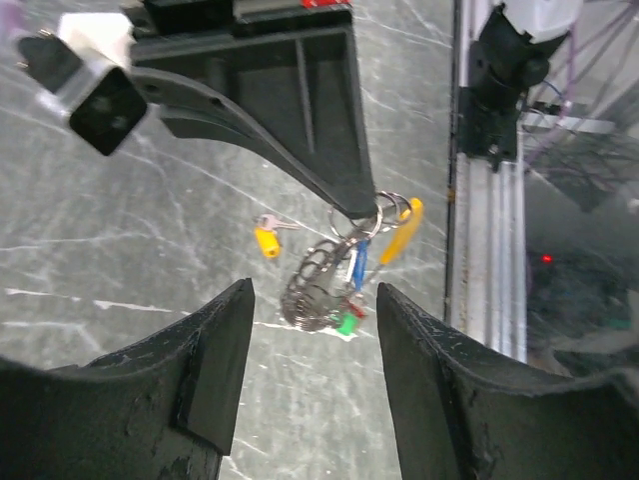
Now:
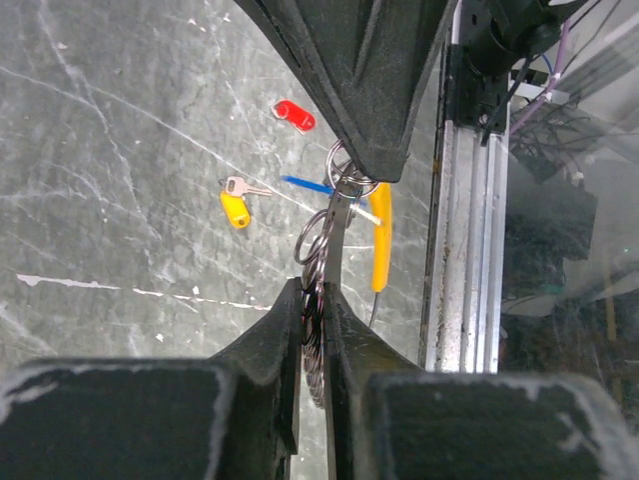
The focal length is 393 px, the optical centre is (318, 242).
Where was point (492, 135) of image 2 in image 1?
[505, 163]
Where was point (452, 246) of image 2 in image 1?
[471, 268]
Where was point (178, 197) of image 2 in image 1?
[220, 234]
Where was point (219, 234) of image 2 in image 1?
[253, 263]
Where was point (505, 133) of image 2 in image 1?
[518, 160]
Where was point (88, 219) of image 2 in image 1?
[149, 254]
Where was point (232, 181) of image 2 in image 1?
[265, 218]
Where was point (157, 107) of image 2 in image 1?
[205, 162]
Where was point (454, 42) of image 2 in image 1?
[463, 85]
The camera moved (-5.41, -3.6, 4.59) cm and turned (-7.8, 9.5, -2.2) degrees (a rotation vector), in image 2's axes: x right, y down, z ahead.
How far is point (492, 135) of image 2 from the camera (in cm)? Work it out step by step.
In image 1: (505, 163)
Lens distortion: small
Corrected for the turn = (505, 163) rotated by (7.8, -9.5, 2.2) degrees = (439, 118)
Parallax in x = 439 - 492 = -53 px
Pixels from centre = 439 - 318 = 121 px
Depth = (focal length × move right - pixels from centre × move ahead) / parallax = (393 × (-5.41) - 121 × 4.59) / (-53) = (-2126.13 - 555.39) / (-53) = -2681.52 / (-53) = 50.6 cm
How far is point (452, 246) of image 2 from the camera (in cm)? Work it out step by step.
In image 1: (471, 268)
Lens distortion: small
Corrected for the turn = (471, 268) rotated by (7.8, -9.5, 2.2) degrees = (400, 219)
Parallax in x = 400 - 452 = -52 px
Pixels from centre = 400 - 318 = 82 px
Depth = (focal length × move right - pixels from centre × move ahead) / parallax = (393 × (-5.41) - 82 × 4.59) / (-52) = (-2126.13 - 376.38) / (-52) = -2502.51 / (-52) = 48.1 cm
